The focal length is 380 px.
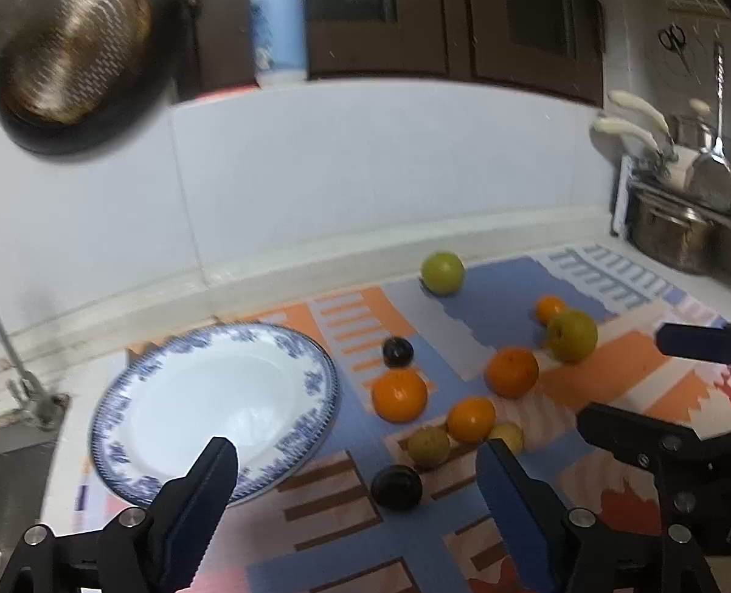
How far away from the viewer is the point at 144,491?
0.628ft

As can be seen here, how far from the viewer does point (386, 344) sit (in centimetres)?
31.4

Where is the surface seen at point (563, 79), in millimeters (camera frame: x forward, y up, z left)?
(534, 411, -360)

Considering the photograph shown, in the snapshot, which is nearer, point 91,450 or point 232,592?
point 232,592

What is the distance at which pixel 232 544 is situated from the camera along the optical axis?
174 mm

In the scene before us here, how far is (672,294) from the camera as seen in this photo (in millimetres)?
413

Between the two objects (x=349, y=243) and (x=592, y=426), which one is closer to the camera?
(x=592, y=426)

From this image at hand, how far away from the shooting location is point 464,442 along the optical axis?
23.8 centimetres

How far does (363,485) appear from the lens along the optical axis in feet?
0.70

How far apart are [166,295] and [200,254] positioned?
61 mm

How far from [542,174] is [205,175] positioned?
1.575ft

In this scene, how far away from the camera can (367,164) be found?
1.382 ft

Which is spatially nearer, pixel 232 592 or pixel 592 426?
pixel 592 426

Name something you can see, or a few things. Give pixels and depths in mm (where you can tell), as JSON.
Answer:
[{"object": "patterned mat", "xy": [361, 588], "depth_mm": 151}, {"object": "small yellowish fruit", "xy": [507, 436]}]

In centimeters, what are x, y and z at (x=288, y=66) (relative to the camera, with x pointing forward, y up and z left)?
(34.5, 25.3, 8.0)

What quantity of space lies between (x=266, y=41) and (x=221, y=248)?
240mm

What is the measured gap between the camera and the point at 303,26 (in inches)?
13.22

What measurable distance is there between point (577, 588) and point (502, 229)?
0.52m
